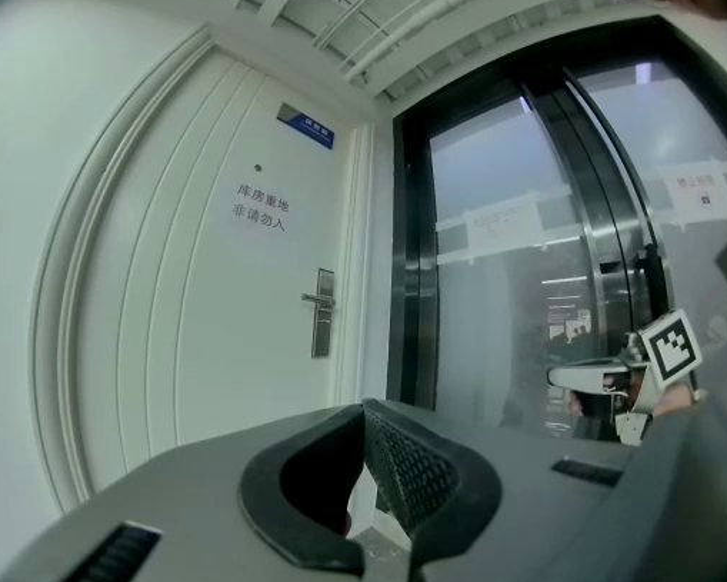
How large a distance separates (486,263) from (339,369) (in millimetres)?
772

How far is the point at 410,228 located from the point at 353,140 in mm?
570

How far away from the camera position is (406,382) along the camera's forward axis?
0.942 meters

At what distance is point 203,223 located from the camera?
0.539 meters

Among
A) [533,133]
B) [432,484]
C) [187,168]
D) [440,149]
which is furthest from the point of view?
[440,149]

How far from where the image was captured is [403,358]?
3.109 feet

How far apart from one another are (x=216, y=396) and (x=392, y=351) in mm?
734

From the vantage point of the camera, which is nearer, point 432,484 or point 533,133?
point 432,484

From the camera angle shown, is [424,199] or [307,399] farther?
[424,199]

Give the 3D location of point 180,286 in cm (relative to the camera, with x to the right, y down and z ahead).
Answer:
(-49.8, -1.6, 48.2)

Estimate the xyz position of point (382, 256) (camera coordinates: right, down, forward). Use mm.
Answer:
(90, -168, 1037)

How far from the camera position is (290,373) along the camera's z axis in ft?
2.220

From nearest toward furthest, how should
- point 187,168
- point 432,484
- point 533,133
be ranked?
point 432,484
point 187,168
point 533,133

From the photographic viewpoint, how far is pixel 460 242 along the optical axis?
0.989 m

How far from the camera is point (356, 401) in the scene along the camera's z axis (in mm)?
786

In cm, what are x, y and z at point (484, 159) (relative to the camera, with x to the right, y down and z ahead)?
(63.0, -69.0, 94.3)

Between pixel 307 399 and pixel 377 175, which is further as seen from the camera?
pixel 377 175

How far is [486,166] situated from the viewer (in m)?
0.934

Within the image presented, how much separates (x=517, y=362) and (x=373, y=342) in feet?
1.975

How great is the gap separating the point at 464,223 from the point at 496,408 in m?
0.849

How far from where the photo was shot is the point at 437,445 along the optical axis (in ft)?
0.212

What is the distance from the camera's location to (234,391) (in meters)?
0.542

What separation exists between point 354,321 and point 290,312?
25.9cm
